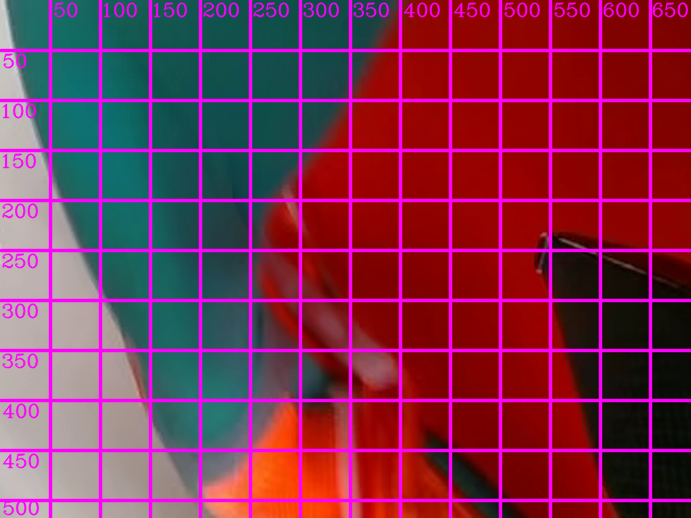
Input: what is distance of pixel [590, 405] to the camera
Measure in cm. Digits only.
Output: 9.9
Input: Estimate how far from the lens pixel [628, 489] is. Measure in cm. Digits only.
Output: 9.0
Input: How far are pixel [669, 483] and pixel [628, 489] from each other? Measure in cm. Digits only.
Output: 0.9
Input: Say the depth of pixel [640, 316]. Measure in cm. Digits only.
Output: 8.8
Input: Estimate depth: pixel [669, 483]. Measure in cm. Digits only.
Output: 8.2
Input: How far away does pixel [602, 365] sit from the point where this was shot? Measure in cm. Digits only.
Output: 9.6
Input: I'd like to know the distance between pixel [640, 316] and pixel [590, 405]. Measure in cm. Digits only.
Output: 1.6
